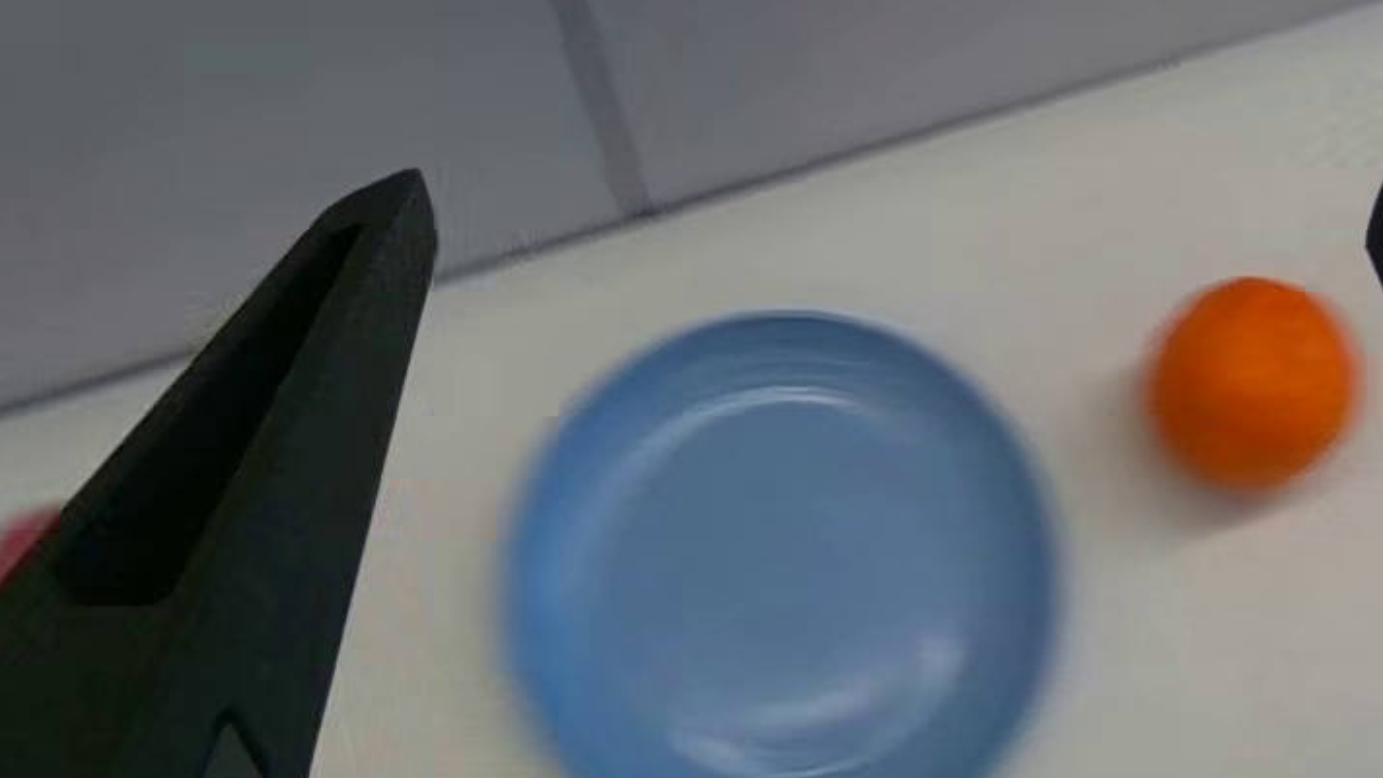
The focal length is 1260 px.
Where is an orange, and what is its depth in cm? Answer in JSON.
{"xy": [1251, 378], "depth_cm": 42.8}
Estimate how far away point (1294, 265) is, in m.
0.53
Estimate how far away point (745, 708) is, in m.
0.44
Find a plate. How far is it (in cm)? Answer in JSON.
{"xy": [784, 559], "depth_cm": 46.9}
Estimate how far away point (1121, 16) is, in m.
0.54
